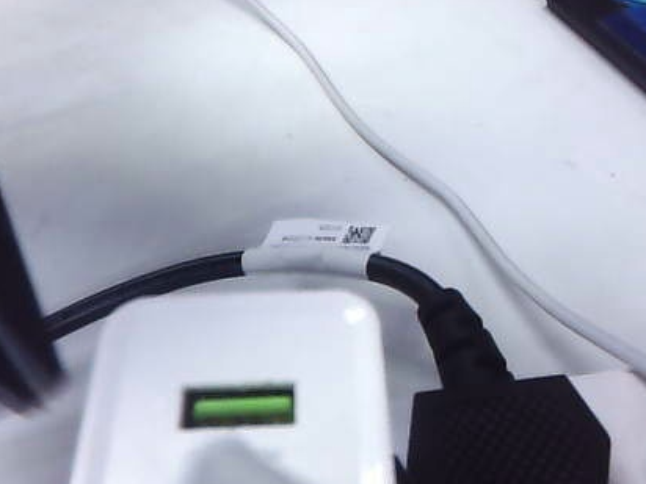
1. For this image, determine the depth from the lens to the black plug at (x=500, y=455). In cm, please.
Around 12.7 cm.
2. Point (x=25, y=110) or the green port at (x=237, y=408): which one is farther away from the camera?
Point (x=25, y=110).
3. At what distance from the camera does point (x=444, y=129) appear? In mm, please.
Around 247 mm.
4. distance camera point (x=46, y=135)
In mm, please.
Around 256 mm.
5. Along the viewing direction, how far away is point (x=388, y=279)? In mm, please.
Around 169 mm.
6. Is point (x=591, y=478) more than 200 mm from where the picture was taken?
No.
